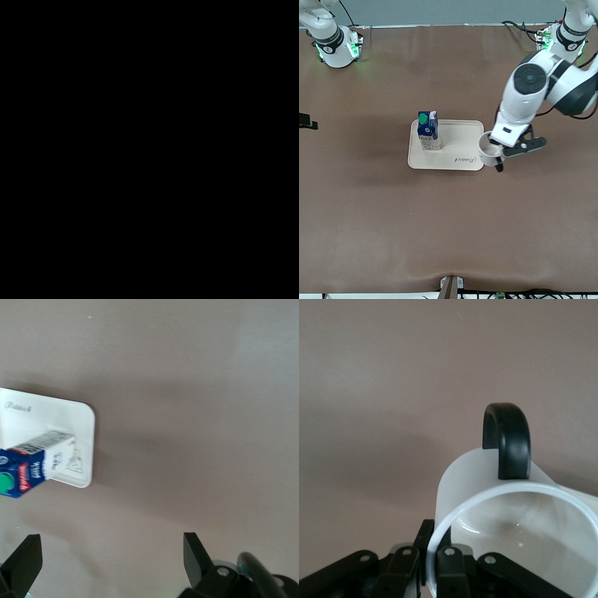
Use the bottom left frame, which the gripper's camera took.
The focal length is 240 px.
how much left or right till im lined up with the milk at [21, 470]
Tell me briefly.
Probably 187 millimetres to the left.
Is the milk at [21, 470] beyond where the jaws end up after a 200 millimetres advance along their pointing direction?
Yes.
